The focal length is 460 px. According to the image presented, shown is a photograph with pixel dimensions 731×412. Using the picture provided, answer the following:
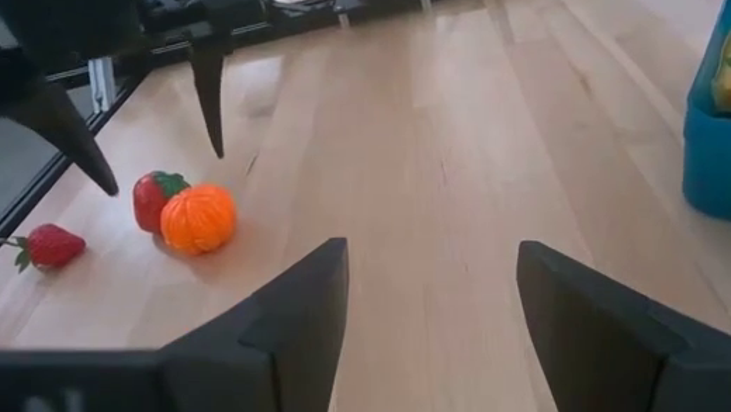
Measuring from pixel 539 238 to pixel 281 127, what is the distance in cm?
27.6

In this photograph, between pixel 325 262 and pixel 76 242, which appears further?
pixel 76 242

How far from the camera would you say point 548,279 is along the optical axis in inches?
3.50

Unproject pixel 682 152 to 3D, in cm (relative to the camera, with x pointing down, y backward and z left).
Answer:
(-3.4, -28.1, -20.5)

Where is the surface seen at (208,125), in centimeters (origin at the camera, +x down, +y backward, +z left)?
(-5.4, -31.0, 10.5)

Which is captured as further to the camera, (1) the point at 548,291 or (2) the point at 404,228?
(2) the point at 404,228

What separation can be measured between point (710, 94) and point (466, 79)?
20.5 cm

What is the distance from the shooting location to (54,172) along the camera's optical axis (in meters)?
0.507

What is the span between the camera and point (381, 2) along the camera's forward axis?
576mm

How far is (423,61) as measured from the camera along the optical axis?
0.469m

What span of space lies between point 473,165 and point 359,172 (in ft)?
0.292

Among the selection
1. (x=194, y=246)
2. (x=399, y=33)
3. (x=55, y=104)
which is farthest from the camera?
(x=399, y=33)

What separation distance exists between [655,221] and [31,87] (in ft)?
1.157

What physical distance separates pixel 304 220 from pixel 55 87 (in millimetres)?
169

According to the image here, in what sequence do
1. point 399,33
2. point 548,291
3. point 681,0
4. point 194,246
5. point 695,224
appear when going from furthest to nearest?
point 399,33 → point 681,0 → point 194,246 → point 695,224 → point 548,291

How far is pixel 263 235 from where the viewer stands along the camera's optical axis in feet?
1.100

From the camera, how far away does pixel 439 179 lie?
0.328 meters

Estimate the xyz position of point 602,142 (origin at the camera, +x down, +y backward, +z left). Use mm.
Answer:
(-44, -308, -166)

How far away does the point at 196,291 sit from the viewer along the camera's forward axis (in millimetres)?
311

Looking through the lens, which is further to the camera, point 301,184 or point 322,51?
point 322,51

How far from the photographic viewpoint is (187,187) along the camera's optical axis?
1.121ft

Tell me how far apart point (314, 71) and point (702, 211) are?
40.6 centimetres

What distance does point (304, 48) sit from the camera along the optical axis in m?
0.584
